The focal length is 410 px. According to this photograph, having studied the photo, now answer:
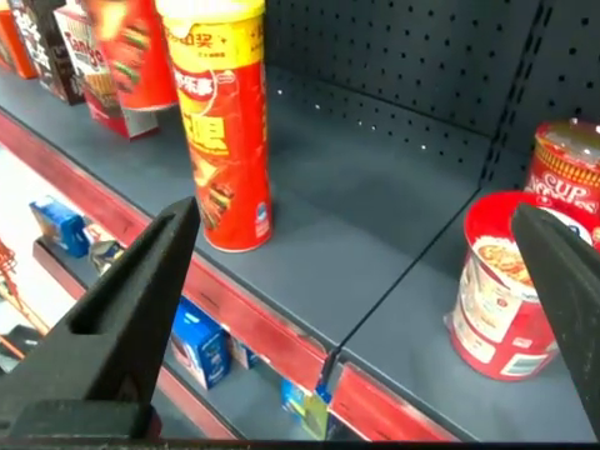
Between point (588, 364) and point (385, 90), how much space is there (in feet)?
1.532

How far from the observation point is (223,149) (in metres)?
0.307

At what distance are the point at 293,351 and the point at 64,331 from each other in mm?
257

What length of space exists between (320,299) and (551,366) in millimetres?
179

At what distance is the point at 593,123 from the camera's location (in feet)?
1.212

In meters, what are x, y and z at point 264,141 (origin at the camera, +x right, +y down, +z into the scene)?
(-0.028, -0.065, 0.322)

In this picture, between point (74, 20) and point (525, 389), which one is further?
point (74, 20)

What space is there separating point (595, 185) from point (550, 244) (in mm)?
278

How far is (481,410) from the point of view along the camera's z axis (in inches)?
10.40

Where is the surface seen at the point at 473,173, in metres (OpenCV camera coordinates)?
(0.199, -0.060, 0.456)

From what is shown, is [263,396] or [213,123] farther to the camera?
[263,396]

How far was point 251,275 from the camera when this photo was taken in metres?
0.358

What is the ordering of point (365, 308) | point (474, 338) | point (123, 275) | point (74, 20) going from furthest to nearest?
point (74, 20) > point (365, 308) > point (474, 338) > point (123, 275)

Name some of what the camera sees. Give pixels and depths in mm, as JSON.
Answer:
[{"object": "bowl", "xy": [519, 300], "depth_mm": 219}]

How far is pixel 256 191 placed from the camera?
1.126 ft

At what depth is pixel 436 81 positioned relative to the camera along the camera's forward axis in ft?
1.489

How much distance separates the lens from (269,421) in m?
0.647

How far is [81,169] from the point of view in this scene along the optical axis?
0.483 metres
